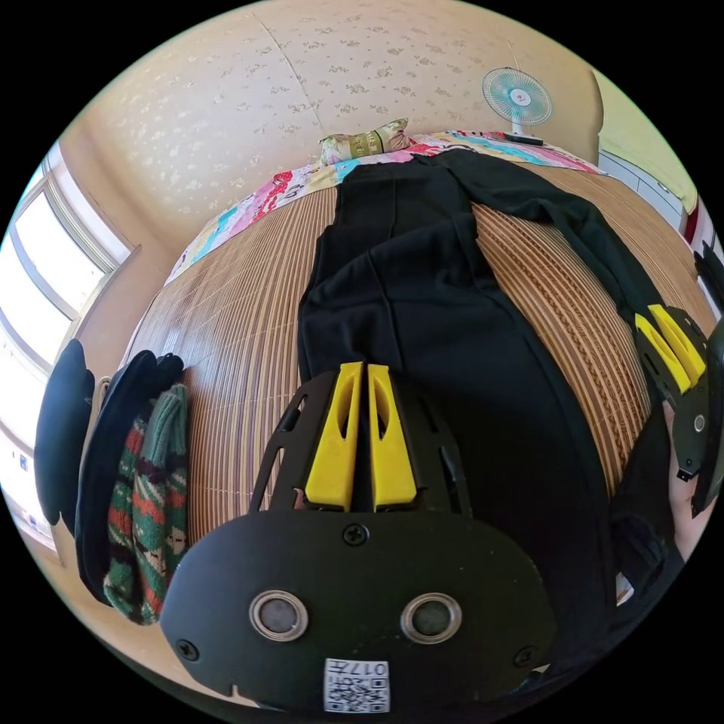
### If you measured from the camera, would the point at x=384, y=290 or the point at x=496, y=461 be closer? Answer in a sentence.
Checking the point at x=384, y=290 against the point at x=496, y=461, the one with less depth is the point at x=496, y=461.

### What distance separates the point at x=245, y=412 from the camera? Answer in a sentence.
Looking through the camera, the point at x=245, y=412 is about 27.6cm away.

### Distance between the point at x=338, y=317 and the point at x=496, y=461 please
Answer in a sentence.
Measured point to point, the point at x=338, y=317 and the point at x=496, y=461 are 24.9cm apart.

